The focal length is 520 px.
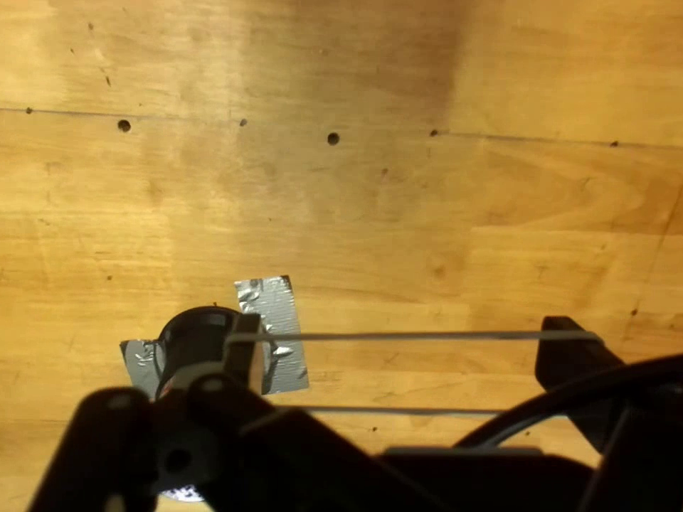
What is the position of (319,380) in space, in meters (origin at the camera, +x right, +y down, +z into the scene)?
(-0.022, 0.120, 0.500)

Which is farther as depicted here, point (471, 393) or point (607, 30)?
point (471, 393)

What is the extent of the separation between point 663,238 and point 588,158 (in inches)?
4.22

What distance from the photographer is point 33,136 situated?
1.248 ft

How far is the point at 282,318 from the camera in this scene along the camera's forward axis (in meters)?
0.466

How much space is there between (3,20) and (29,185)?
0.119 meters

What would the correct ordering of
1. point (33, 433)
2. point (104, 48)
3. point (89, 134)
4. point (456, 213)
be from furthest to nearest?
point (33, 433) > point (456, 213) > point (89, 134) > point (104, 48)

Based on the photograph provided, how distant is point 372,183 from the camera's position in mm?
421

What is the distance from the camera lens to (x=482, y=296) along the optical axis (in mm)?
476

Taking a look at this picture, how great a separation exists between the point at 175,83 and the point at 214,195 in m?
0.089

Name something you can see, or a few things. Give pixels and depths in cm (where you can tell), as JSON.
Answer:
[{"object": "thin pale rubber band", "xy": [400, 336]}, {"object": "black flanged holder", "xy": [197, 337], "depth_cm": 43.5}]

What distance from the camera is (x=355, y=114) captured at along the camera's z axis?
1.302 feet

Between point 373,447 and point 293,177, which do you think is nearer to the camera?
point 293,177

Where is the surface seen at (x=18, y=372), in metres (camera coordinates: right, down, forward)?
(-0.302, 0.110, 0.468)

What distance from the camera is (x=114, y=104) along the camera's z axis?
0.376m

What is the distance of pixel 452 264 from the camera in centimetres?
46.0

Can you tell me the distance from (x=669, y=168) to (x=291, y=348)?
34.8cm

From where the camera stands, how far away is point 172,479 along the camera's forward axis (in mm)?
111
